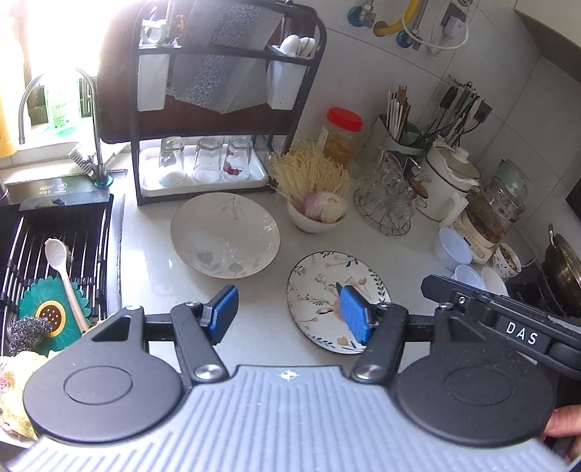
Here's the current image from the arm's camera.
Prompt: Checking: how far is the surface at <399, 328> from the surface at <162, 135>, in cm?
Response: Just about 51.2 cm.

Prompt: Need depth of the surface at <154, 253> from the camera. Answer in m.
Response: Close to 0.404 m.

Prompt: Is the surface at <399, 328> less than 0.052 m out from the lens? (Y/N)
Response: N

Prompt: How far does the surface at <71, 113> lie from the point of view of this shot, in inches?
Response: 16.4 in, roughly.

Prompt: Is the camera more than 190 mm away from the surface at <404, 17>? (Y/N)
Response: Y

